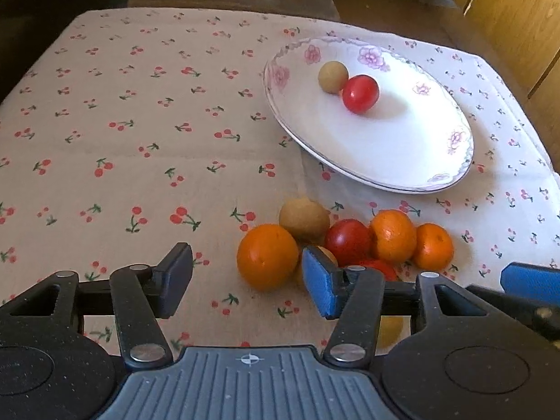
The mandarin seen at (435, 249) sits nineteen centimetres from the camera.
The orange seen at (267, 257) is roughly three centimetres across.
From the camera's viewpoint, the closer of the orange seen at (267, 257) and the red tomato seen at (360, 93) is the orange.
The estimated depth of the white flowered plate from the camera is twenty-seven centimetres.
